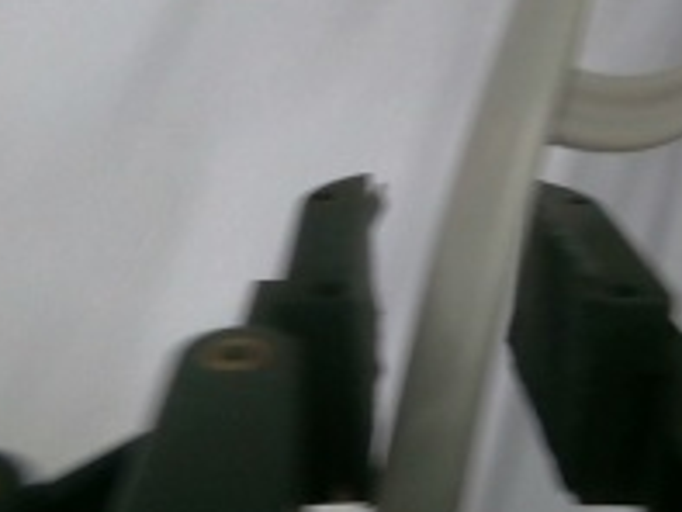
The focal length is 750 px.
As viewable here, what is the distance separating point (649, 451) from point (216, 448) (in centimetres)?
4.9

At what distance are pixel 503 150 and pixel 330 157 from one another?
0.538ft

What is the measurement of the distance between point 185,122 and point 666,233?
171 mm

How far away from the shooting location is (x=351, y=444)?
0.089 metres

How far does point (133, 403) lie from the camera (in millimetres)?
238

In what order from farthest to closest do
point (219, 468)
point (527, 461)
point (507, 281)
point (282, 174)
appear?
point (282, 174) > point (527, 461) > point (507, 281) > point (219, 468)

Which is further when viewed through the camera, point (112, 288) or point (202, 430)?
point (112, 288)

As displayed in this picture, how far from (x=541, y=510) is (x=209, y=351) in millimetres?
184

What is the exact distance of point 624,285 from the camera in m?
0.085

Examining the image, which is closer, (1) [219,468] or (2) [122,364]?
(1) [219,468]

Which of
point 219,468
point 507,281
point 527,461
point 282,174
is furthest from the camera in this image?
point 282,174

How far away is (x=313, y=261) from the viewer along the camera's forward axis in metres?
0.099

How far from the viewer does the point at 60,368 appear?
0.240m

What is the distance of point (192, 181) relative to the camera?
25.7 centimetres

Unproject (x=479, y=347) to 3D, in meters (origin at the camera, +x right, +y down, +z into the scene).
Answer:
(0.017, 0.011, 0.090)

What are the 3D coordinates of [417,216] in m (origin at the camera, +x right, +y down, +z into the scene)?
(0.026, -0.013, 0.256)

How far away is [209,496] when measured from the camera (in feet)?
0.200

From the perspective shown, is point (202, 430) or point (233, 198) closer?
point (202, 430)

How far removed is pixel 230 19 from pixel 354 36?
1.72 inches

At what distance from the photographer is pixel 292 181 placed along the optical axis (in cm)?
25.8

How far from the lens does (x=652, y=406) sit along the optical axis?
0.082 meters

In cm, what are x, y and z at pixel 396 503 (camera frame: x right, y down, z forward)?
(0.6, 2.9, 8.4)

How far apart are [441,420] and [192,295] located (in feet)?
0.560
